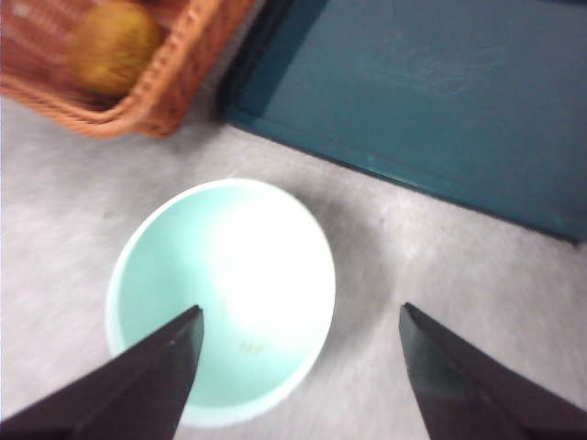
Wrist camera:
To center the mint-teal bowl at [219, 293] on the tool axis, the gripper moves 5.2 centimetres to the left and 6.7 centimetres down.
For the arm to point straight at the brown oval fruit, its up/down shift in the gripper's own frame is 8.2 centimetres up.
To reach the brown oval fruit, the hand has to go left.
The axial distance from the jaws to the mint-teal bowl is 12.4 centimetres.
